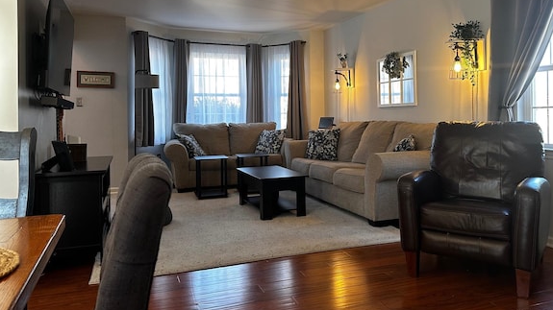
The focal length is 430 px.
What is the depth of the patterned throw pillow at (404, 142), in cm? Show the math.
Opposite edges: (393, 148), (416, 148)
Real size ≈ 22.5 cm
Apparent size = 416 − 393 = 23 px
Distance from the camera = focal length × real size / apparent size = 430 × 22.5 / 23 = 420.7 cm
